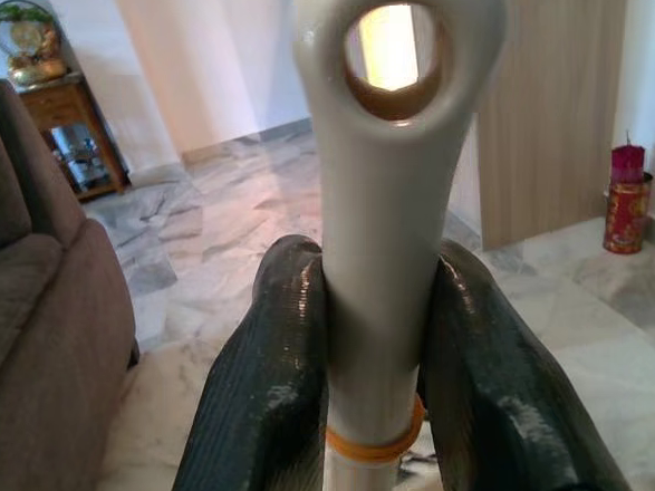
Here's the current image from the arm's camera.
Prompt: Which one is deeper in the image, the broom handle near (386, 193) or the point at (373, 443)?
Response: the point at (373, 443)

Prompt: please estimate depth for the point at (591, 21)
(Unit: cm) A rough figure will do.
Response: 111 cm

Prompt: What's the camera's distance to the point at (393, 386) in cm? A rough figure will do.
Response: 9 cm

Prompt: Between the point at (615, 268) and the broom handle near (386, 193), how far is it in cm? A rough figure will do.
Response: 138 cm

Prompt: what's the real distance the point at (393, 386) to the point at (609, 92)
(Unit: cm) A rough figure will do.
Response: 144 cm

